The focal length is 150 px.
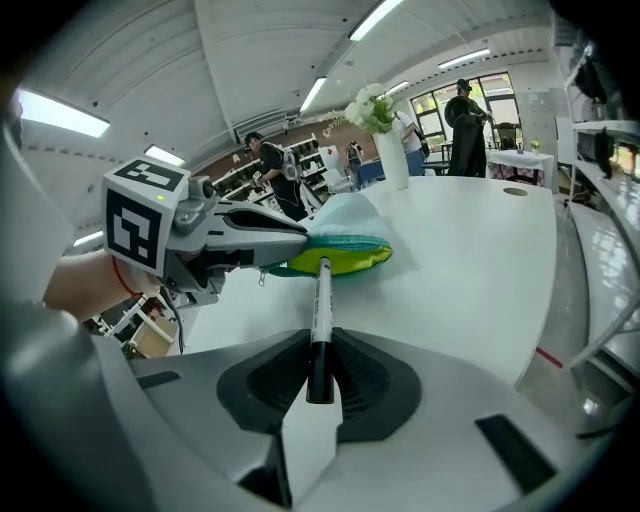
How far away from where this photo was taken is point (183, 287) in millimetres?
111

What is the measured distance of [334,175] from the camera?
351.2 cm

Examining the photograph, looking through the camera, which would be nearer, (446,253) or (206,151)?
(446,253)

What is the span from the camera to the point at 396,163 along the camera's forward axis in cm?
37.9

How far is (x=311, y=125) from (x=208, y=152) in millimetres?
2955

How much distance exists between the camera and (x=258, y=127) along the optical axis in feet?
9.394

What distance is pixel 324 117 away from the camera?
138.68 inches

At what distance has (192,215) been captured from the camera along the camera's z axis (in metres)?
0.103

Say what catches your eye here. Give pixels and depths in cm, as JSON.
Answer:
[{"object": "white pen", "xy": [321, 310], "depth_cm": 12.0}]

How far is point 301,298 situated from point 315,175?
4.311 m

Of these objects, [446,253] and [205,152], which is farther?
[205,152]

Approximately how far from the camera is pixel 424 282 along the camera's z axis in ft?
0.457

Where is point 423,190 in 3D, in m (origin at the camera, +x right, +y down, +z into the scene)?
(0.279, -0.178, 0.351)

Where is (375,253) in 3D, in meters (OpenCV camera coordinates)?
(0.065, -0.002, 0.176)

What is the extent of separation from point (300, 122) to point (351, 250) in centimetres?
504.1

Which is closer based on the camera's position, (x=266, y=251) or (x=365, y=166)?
(x=266, y=251)

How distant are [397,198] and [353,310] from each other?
1.143 feet

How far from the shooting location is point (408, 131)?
1.671 m
